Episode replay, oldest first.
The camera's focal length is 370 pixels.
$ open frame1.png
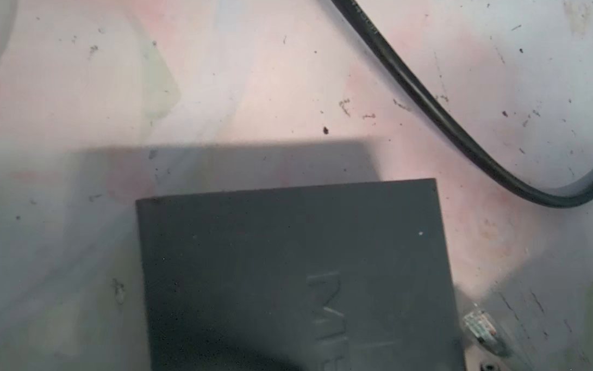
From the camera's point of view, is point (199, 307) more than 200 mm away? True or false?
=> False.
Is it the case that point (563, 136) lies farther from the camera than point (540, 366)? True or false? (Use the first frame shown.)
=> True.
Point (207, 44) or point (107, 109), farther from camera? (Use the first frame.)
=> Point (207, 44).
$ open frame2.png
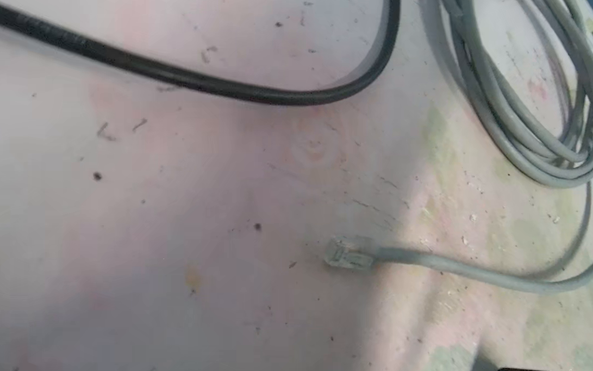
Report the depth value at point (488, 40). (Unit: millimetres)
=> 303 mm.
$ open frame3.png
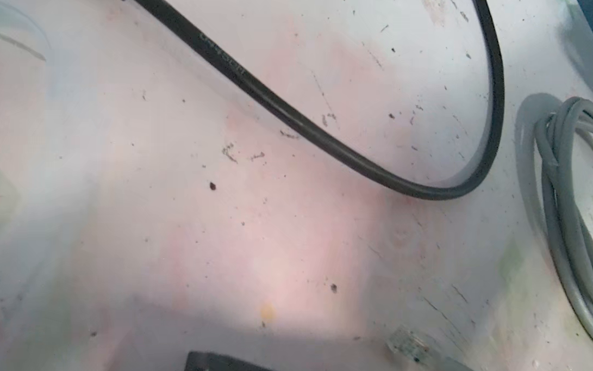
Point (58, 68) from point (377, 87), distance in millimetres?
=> 146 mm.
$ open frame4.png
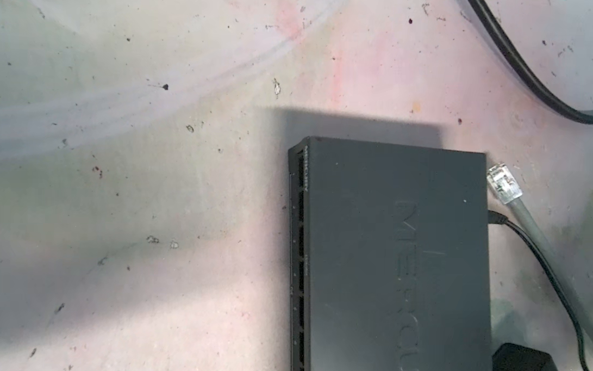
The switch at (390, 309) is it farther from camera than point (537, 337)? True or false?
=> False.
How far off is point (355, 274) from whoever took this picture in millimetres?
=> 161 mm.
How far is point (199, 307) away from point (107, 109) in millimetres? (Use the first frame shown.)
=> 66 mm.
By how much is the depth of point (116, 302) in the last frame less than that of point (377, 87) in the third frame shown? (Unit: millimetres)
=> 61 mm.
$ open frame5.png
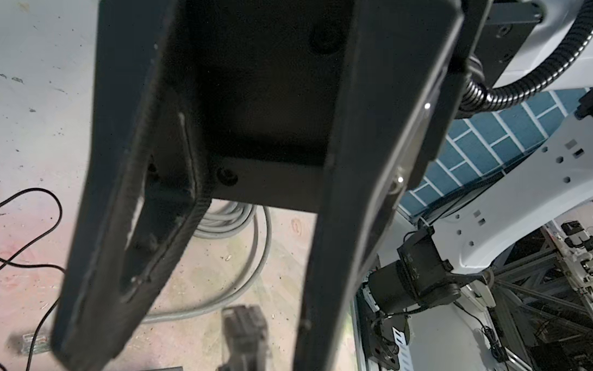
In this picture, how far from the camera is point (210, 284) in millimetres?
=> 351 mm.
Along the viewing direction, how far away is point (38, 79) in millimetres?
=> 318 mm.
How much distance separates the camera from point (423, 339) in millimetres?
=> 651 mm.
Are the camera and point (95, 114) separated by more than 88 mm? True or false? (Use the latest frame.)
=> False.
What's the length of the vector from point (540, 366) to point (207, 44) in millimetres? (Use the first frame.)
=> 204 mm.
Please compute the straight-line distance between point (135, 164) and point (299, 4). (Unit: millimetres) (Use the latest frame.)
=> 47 mm.
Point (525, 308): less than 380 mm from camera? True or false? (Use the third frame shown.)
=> True.
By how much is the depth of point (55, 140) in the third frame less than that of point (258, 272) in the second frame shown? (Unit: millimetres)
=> 38 mm.
